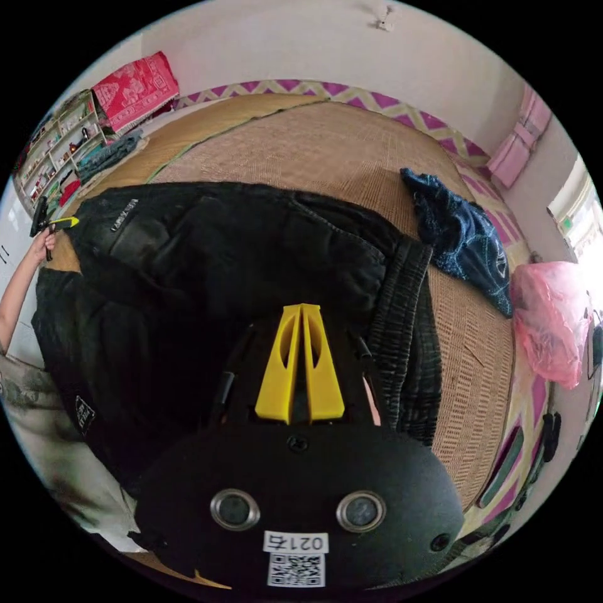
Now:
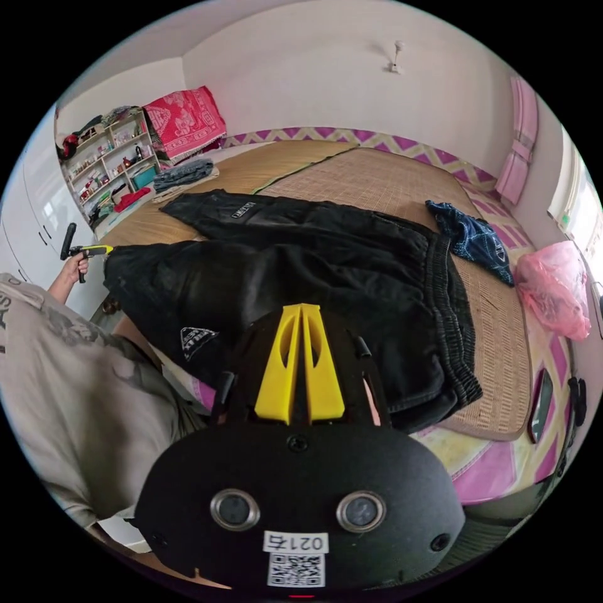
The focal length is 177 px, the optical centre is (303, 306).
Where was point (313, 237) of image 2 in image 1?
[177, 257]
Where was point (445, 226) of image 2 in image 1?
[427, 215]
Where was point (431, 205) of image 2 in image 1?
[408, 176]
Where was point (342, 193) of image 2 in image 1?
[271, 156]
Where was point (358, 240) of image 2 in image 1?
[250, 255]
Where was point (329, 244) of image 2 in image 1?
[195, 272]
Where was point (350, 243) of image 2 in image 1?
[231, 266]
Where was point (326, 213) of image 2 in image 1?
[221, 198]
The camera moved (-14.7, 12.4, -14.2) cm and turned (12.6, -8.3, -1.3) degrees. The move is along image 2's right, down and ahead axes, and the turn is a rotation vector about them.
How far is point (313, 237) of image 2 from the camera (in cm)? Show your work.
Match in image 1: (177, 257)
Lens distortion: too large to triangulate
Estimated depth ~ 35.5 cm
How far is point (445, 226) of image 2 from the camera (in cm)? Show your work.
Match in image 1: (427, 215)
Lens distortion: too large to triangulate
Estimated depth ~ 37.5 cm
